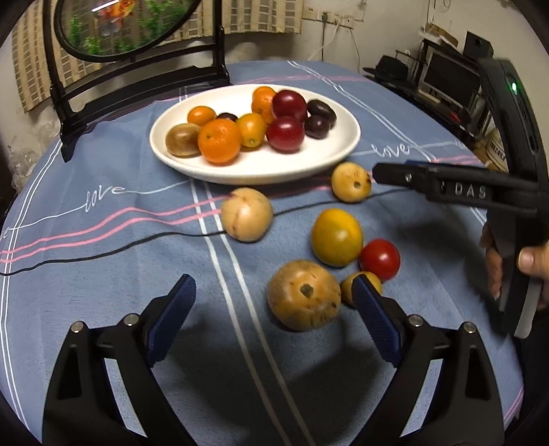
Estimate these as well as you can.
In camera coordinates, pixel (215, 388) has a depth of 3.9 in.
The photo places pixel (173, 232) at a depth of 6.1 in.
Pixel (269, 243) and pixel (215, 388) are 4.5 in apart.
